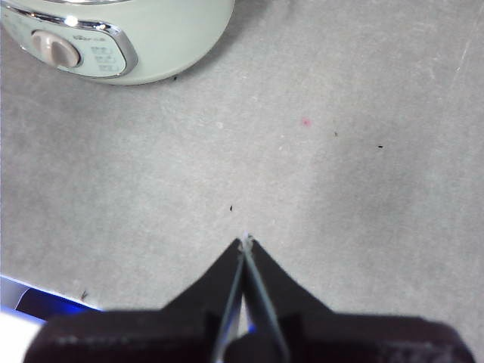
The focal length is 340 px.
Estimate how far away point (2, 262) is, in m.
0.330
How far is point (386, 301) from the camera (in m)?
0.350
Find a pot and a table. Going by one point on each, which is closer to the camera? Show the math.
Pot: at (137, 38), depth: about 30.1 cm
Table: at (318, 167), depth: about 38.3 cm
Depths: 30.1 < 38.3
Closer: pot
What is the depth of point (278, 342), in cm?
7.3
